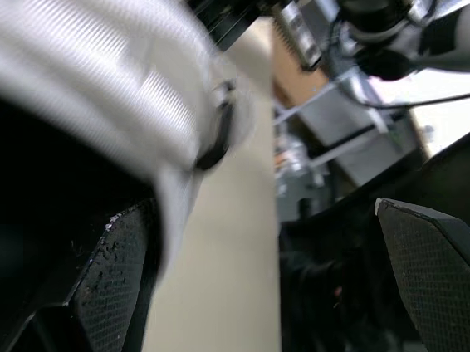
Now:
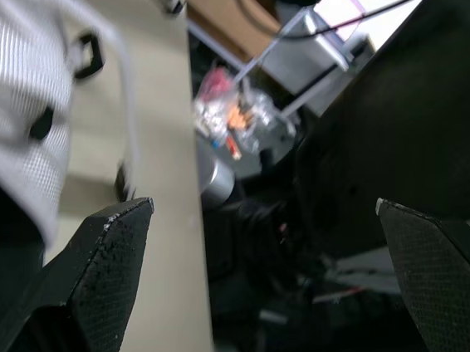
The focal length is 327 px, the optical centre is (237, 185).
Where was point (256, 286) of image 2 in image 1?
[299, 346]
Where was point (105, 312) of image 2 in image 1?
on the gripper
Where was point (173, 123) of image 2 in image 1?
[260, 168]
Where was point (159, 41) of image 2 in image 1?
[252, 85]
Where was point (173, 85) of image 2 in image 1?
[261, 130]
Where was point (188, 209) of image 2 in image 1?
[268, 260]
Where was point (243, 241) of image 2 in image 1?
[292, 295]
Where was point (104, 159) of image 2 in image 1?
[206, 197]
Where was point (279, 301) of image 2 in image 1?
out of view
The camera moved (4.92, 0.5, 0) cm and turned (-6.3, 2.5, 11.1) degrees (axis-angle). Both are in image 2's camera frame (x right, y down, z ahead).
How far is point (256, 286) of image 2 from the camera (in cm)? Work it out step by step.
In image 1: (299, 346)
Lens distortion: small
Corrected for the turn = (299, 346) rotated by (6.3, -2.5, -11.1) degrees = (307, 290)
Parallax in x = 307 − 256 = 51 px
Pixels from centre = 307 − 237 = 70 px
Depth = (focal length × move right − pixels from centre × move ahead) / parallax = (327 × 4.92 − 70 × 0) / 51 = (1608.84 − 0) / 51 = 1608.84 / 51 = 31.5 cm
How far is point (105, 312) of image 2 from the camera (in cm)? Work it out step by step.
In image 1: it moves with the camera, so can't triangulate
Depth ≈ 6.9 cm
